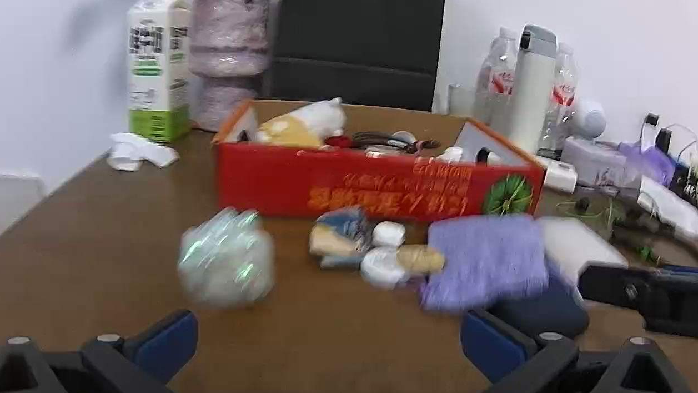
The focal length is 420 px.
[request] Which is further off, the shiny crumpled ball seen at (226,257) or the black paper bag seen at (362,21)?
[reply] Probably the black paper bag.
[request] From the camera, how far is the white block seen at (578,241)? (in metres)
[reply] Its depth is about 0.315 metres.
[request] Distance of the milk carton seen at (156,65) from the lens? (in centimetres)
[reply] Somewhere near 53.4 centimetres.
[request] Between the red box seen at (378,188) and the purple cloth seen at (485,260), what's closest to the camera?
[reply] The purple cloth, I think.
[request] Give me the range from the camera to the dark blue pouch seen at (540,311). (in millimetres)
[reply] Estimated at 246 millimetres.
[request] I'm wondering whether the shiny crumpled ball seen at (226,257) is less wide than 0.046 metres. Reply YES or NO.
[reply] NO.
